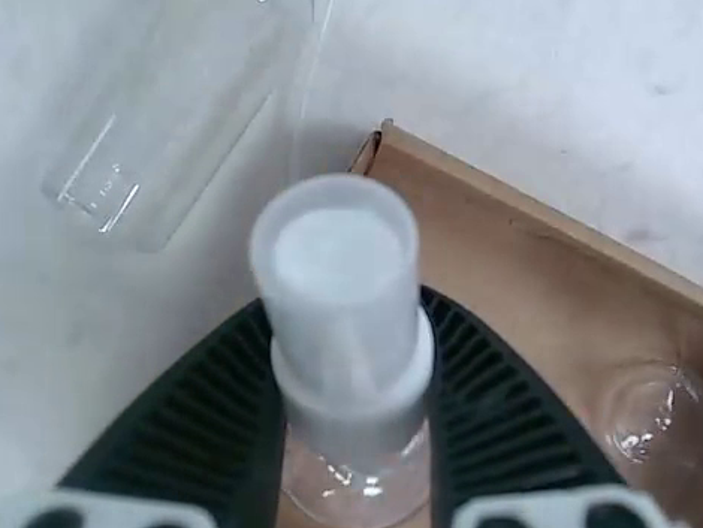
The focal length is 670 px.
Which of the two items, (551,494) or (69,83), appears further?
(69,83)

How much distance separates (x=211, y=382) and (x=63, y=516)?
32 mm

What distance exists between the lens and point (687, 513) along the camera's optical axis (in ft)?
0.740

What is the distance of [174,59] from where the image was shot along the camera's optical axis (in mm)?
240

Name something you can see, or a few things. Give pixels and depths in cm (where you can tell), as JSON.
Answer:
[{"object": "cardboard box", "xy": [555, 258], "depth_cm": 22.7}, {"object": "upright clear bottle", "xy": [341, 258]}]

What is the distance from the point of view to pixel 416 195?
22.7 cm

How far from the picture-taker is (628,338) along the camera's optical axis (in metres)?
0.227

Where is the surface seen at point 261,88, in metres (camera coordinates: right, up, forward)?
(-0.032, 0.062, 0.239)

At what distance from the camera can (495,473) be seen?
0.297 feet

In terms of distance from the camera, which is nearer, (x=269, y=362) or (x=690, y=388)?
(x=269, y=362)

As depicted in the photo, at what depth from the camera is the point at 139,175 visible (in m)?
0.243

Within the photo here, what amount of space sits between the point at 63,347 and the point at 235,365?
0.157 m

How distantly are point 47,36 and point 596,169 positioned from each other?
19.9 centimetres

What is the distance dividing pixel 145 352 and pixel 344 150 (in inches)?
3.93

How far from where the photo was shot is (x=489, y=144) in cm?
23.5

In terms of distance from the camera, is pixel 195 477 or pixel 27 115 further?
pixel 27 115

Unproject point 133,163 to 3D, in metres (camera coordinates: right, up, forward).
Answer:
(-0.077, 0.036, 0.243)

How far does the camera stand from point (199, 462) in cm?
9.4
